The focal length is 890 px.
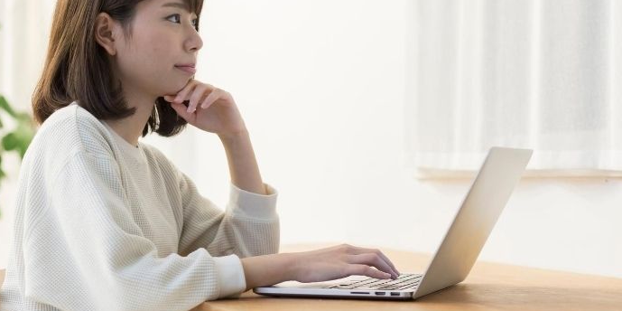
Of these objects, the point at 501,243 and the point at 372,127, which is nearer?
the point at 501,243

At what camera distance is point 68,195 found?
1107 mm

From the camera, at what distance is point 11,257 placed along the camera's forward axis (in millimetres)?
1266

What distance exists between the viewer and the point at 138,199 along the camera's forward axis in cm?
129

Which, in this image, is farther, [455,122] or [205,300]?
[455,122]

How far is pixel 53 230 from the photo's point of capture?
1.14 m

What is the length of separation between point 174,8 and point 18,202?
1.28 ft

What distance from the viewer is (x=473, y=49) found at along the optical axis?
187 centimetres

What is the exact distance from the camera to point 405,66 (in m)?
2.09

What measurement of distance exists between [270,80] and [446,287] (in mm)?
1782

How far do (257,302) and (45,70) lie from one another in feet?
1.92

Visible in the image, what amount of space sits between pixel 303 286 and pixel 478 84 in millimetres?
805

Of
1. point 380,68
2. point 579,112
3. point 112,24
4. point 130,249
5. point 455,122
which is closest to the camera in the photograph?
point 130,249

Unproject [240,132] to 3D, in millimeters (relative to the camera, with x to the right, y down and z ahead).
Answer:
(-123, -40, 1545)

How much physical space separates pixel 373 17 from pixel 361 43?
89mm

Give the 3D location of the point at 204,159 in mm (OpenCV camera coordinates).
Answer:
(-402, 15, 3341)

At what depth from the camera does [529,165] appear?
1.70 meters

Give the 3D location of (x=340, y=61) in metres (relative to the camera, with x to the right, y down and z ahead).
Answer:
(0.08, -0.26, 2.49)

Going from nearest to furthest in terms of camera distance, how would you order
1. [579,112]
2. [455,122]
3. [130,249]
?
[130,249], [579,112], [455,122]

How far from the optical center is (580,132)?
1.60m

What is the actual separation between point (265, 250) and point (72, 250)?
18.7 inches

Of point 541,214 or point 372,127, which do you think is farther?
point 372,127

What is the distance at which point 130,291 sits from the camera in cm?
103
